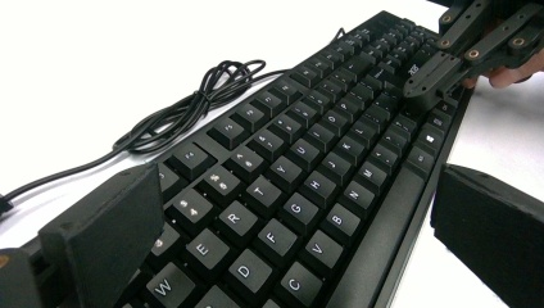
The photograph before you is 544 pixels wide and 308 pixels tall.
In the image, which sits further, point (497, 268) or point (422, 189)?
point (422, 189)

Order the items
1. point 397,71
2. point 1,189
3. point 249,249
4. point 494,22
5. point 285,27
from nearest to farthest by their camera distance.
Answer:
point 249,249 → point 1,189 → point 494,22 → point 397,71 → point 285,27

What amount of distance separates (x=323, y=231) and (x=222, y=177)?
56 mm

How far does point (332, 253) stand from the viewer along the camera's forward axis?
12.4 cm

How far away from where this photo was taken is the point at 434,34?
1.029 ft

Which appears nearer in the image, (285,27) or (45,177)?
(45,177)

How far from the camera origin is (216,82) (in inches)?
8.18

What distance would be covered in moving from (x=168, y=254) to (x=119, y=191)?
0.05m

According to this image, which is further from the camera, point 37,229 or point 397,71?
point 397,71

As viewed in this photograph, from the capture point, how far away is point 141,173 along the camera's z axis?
0.08 metres

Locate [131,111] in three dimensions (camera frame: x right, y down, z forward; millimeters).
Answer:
(-96, -29, 189)

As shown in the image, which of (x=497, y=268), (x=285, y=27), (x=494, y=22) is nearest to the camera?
(x=497, y=268)

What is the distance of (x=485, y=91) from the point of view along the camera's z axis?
271 millimetres

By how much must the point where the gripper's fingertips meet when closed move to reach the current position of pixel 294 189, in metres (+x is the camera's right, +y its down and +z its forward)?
(0.002, 0.011, 0.034)

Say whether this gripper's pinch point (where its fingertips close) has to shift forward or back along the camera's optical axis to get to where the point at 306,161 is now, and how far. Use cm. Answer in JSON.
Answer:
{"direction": "forward", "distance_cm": 4.3}

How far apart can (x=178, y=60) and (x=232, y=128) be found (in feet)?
0.38

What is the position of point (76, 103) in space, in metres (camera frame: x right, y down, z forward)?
(-0.132, -0.034, 0.186)

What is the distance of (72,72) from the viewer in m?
0.21

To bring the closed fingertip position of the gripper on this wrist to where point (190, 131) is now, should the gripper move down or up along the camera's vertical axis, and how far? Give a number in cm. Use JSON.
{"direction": "up", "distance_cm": 2.2}

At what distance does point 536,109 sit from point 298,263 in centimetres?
29.5

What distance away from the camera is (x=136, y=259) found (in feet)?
0.24

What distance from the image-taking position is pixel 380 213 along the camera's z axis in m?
0.14

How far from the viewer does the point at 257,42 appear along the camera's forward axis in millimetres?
273

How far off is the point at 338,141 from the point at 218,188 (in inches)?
3.32

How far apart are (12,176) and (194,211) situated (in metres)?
0.10

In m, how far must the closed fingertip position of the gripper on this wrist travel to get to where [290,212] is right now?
0.03

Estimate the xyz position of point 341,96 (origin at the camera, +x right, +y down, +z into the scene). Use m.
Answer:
(0.052, -0.043, 0.208)
